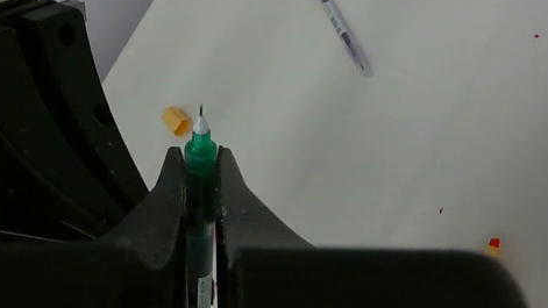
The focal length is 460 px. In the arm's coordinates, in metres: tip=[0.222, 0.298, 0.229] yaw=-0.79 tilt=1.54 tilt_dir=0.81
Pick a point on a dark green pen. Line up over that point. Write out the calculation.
Dark green pen: at (200, 152)
Spot straight below the gripper: (439, 290)
Error right in the picture ≈ 0.013 m (as if seen from straight overhead; perspective puts the point's pixel left of the landing spot)
Error up in the picture ≈ -0.011 m (as if seen from straight overhead; perspective puts the point's pixel above the landing spot)
Picture right, in the arm's axes = (cos(yaw), sin(yaw)) = (cos(-0.79), sin(-0.79)) = (0.704, -0.710)
Picture up, in the arm's axes = (-sin(yaw), cos(yaw)) = (0.710, 0.704)
Move = error right · picture right + error up · picture up = 0.013 · (0.704, -0.710) + (-0.011) · (0.710, 0.704) = (0.001, -0.017) m
New position = tip + move = (0.222, 0.298) + (0.001, -0.017) = (0.223, 0.281) m
Length of the move = √(0.001² + (-0.017)²) = 0.017 m
Lined up before the move (within 0.02 m)? 0.017 < 0.02, so yes
